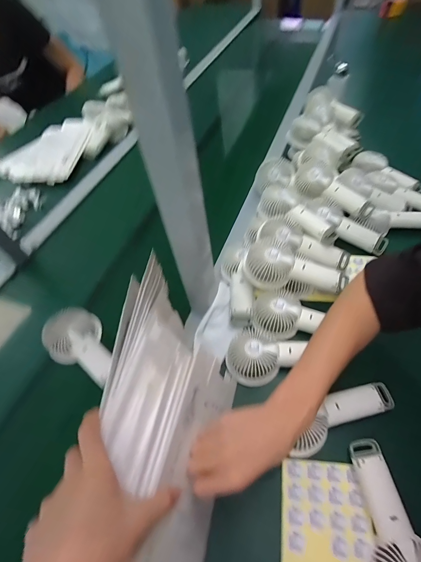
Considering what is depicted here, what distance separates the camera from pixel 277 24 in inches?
63.60

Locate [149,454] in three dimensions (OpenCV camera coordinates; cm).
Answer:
(-5.5, 16.9, 26.6)

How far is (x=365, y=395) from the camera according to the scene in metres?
0.38

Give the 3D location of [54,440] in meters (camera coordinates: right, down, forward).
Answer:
(-0.207, 0.221, 0.395)

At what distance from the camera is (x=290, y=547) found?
30.4 cm

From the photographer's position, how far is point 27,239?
71.2 centimetres

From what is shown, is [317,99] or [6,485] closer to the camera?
[6,485]

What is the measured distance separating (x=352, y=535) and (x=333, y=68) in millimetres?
1104

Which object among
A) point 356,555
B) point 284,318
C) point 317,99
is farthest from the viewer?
point 317,99

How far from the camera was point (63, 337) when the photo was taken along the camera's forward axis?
1.636ft

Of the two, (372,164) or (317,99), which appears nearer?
(372,164)

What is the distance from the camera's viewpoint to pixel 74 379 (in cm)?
46.4

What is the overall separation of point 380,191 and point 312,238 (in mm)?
217

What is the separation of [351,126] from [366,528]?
89.9 cm

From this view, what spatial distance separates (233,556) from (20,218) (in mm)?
814

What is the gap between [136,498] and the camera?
23.4 cm

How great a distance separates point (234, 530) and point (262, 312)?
37.3 centimetres

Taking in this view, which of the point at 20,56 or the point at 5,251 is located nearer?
the point at 5,251

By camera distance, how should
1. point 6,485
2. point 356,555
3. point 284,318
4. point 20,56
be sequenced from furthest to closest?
1. point 20,56
2. point 6,485
3. point 284,318
4. point 356,555

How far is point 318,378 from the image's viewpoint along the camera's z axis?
32.8 centimetres

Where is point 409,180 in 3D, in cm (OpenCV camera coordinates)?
(46.9, -22.8, 63.8)

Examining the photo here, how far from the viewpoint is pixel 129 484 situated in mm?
240

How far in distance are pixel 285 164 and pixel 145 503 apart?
0.69m
